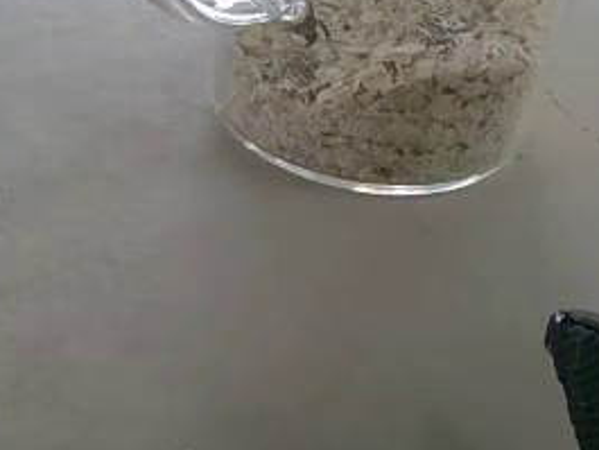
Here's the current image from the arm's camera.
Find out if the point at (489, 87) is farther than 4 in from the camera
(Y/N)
Y
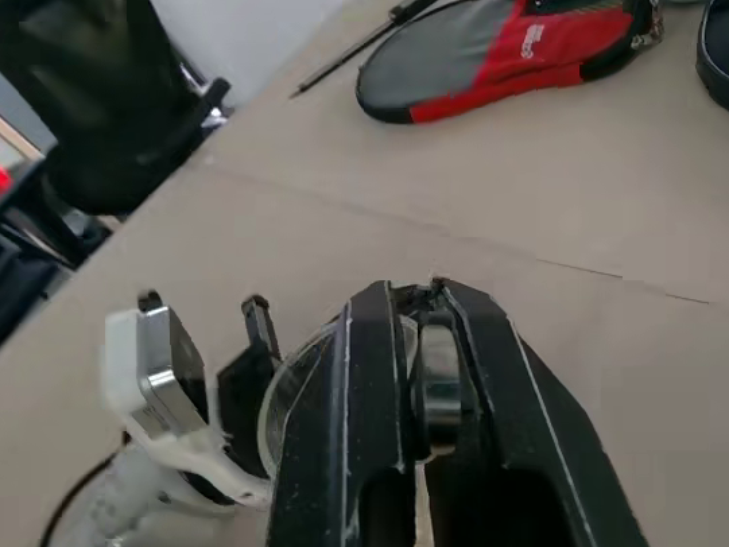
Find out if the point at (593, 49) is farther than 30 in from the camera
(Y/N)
N
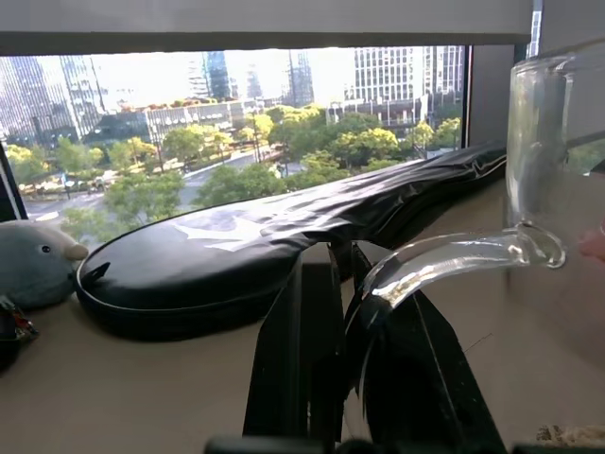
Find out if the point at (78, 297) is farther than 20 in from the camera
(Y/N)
N
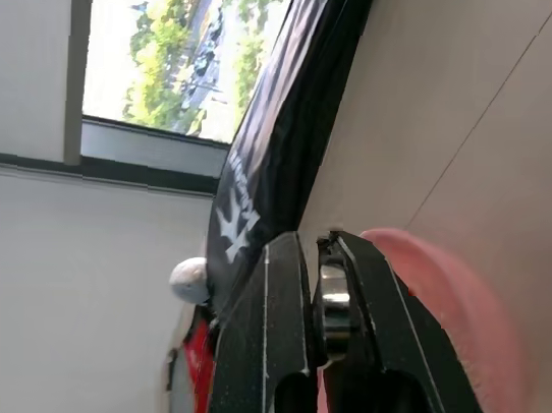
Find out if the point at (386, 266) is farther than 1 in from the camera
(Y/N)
Y
